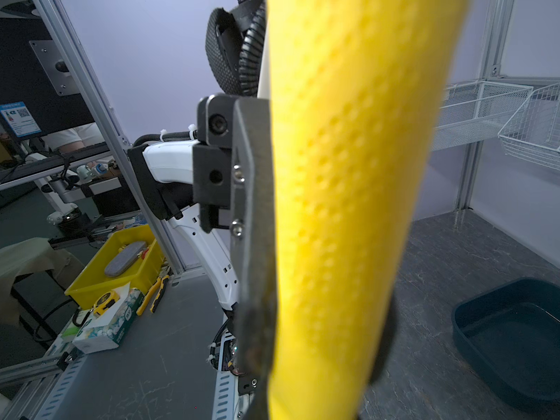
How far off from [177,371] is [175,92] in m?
0.607

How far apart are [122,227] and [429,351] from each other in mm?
1175

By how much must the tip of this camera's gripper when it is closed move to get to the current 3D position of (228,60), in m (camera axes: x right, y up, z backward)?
(-0.042, 0.146, -0.070)

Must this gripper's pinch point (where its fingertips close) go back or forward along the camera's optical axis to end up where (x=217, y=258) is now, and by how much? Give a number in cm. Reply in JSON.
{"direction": "forward", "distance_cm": 35.3}

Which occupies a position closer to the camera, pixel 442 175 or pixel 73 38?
pixel 73 38

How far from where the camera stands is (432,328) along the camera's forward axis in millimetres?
492

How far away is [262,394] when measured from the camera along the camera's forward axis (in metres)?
0.073

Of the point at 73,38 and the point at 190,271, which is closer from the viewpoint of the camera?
the point at 73,38

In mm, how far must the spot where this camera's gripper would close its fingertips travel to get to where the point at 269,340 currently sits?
48

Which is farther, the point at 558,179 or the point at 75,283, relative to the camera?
the point at 75,283

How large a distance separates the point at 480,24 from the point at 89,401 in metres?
1.245

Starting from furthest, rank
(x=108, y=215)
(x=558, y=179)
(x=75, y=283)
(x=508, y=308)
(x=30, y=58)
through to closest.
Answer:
(x=108, y=215), (x=75, y=283), (x=30, y=58), (x=558, y=179), (x=508, y=308)

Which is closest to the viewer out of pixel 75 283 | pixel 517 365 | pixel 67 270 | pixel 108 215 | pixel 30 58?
pixel 517 365

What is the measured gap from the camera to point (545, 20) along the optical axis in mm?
476

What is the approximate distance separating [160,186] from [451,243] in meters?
0.770

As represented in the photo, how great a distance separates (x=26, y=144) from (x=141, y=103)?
1.065ft

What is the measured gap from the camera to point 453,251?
2.117 feet

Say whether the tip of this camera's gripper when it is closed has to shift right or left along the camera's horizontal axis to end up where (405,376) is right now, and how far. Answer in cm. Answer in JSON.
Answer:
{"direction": "right", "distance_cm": 23.0}

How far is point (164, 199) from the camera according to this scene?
0.394 metres

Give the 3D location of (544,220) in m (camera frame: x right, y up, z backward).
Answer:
(0.703, -0.027, -0.571)

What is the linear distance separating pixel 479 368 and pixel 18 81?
1.114 m

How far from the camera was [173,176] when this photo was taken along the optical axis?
34.5 centimetres

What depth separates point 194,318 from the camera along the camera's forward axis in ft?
2.140

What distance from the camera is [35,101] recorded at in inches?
24.17

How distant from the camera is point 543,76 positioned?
499mm

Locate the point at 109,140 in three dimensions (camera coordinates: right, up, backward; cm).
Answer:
(-41.2, 16.1, -60.4)

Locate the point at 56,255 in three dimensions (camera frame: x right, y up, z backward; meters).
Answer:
(-1.274, -0.241, -1.469)
